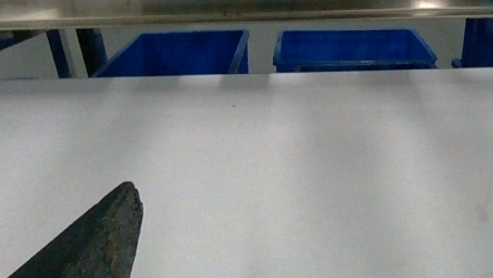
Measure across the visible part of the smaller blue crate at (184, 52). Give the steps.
Actual size ≈ 34.7 cm
Edges: (115, 55), (247, 51)
Size in pixels = √((247 - 115)² + (55 - 51)²) = 132 px
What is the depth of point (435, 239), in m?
0.37
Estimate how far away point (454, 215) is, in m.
0.39
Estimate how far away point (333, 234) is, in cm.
37.9
